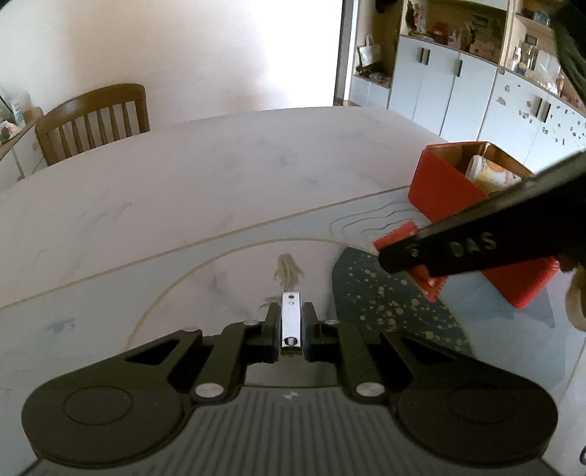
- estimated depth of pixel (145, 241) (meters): 0.219
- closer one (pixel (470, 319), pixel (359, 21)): pixel (470, 319)
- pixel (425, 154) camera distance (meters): 0.237
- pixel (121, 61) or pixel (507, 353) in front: pixel (507, 353)
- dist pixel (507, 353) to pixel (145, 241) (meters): 0.318
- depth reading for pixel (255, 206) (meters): 0.257
